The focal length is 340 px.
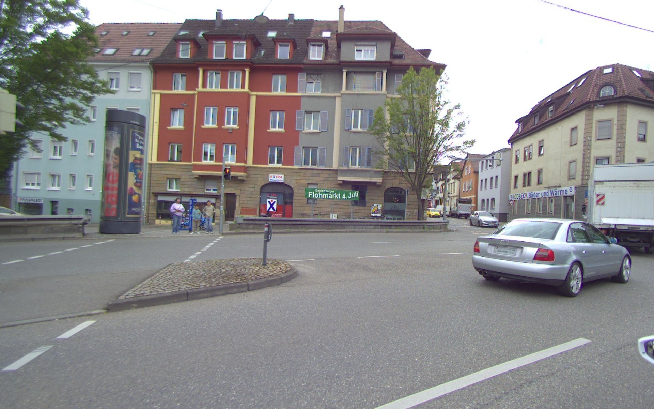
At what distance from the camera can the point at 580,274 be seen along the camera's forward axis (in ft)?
21.2

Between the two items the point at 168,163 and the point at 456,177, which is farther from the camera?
the point at 456,177

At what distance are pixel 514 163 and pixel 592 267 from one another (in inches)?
1693

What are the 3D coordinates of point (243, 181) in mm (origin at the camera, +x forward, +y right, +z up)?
(31530, -8058, 2284)

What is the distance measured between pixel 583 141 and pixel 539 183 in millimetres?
7867

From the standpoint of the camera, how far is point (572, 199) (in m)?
32.3

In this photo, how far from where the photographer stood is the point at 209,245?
1104 centimetres

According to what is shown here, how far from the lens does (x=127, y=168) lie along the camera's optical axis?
13.6m

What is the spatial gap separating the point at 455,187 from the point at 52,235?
232ft

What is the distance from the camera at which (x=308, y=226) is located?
58.5ft

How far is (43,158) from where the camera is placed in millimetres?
33121

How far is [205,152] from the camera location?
1412 inches

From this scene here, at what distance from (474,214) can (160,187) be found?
31253 mm

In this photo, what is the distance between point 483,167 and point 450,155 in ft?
110

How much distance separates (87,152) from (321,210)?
77.7 ft

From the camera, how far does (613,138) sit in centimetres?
2976

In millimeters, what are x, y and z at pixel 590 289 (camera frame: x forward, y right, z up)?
(6524, 5069, -1536)

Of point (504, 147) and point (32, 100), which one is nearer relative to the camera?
point (32, 100)

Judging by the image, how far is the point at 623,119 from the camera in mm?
29770

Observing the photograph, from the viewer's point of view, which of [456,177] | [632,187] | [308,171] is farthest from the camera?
[456,177]

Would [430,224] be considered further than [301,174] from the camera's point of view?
No

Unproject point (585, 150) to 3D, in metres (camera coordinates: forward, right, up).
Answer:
(31.04, 23.65, 5.01)

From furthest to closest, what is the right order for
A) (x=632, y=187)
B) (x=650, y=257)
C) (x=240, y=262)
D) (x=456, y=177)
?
(x=456, y=177)
(x=632, y=187)
(x=650, y=257)
(x=240, y=262)
